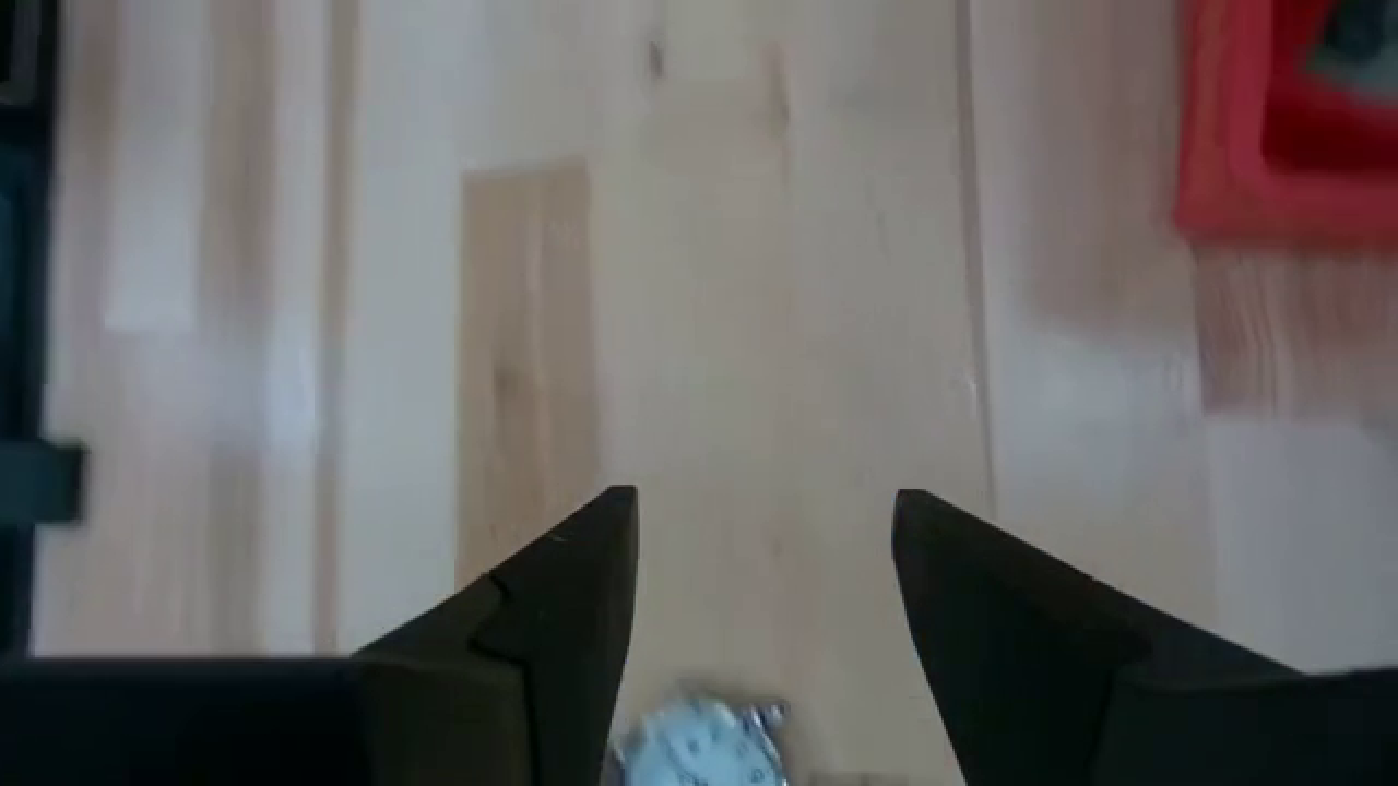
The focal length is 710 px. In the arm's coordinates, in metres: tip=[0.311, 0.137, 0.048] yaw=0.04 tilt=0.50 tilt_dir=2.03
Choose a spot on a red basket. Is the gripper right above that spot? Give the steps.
Red basket: pixel (1289, 151)
Spot straight below the gripper: (801, 501)
Error right in the image ≈ 0.101 m
Error up in the image ≈ 0.073 m
Image right, in the arm's axes = (cos(yaw), sin(yaw)) = (cos(0.04), sin(0.04)) = (0.999, 0.040)
Image up, in the arm's axes = (-sin(yaw), cos(yaw)) = (-0.040, 0.999)
Move = error right * image right + error up * image up = 0.101 * (0.999, 0.040) + 0.073 * (-0.040, 0.999) = (0.098, 0.077) m
Target = tip + move = (0.311, 0.137) + (0.098, 0.077) = (0.409, 0.214) m
Distance to move = sqrt(0.098^2 + 0.077^2) = 0.125 m
Lined up (within 0.02 m)? 0.125 >= 0.02, so no
